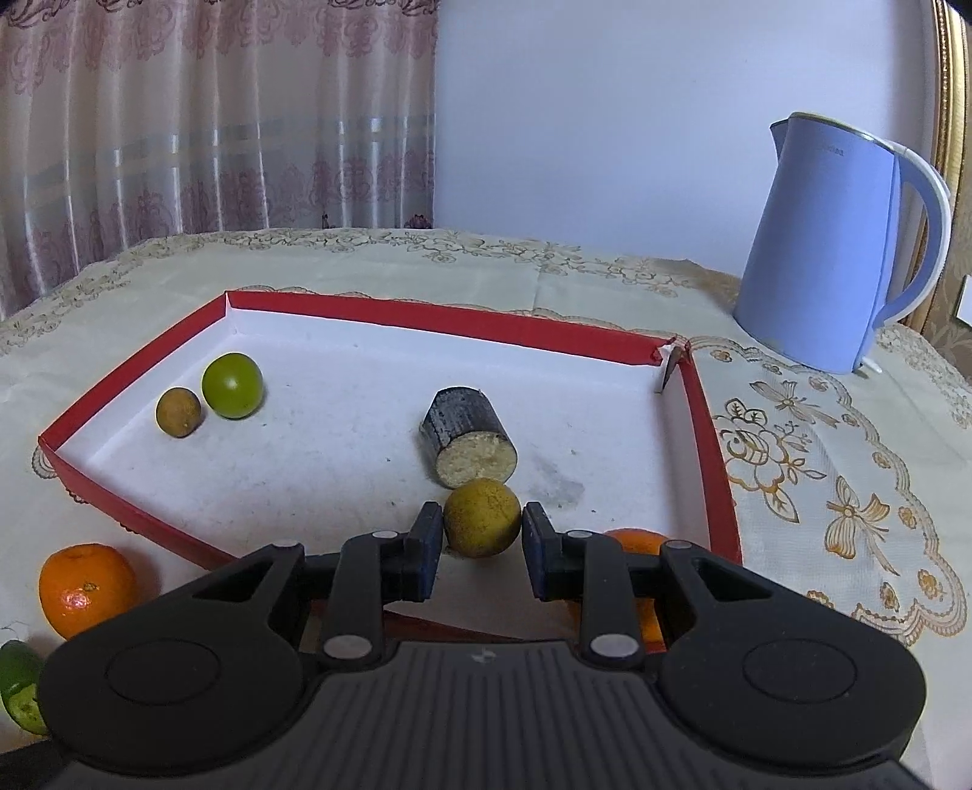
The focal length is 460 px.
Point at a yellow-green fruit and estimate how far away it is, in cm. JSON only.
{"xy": [480, 508], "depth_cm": 13.5}
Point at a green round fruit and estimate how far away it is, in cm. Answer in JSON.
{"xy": [231, 380], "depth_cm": 21.1}
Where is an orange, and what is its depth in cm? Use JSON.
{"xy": [643, 538], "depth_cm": 12.9}
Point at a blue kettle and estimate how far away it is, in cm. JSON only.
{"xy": [814, 302], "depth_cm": 32.0}
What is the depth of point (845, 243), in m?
0.284
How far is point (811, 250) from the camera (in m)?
0.307
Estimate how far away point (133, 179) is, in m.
0.617
